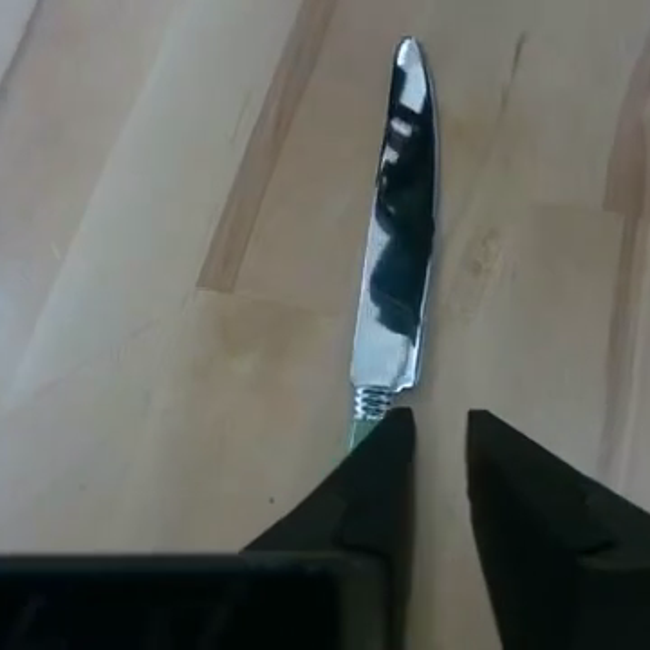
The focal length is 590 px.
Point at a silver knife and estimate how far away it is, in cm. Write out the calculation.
Pixel: (401, 233)
Edge pixels: (368, 242), (432, 250)
Span in the image = sqrt((432 - 368)^2 + (250 - 242)^2) = 64 px
Real span: about 1.8 cm
Depth = focal length * real span / span in the image = 590 * 1.8 / 64 = 16.6 cm
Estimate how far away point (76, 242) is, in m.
0.178
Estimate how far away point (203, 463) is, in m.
0.155
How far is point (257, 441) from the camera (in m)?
0.155
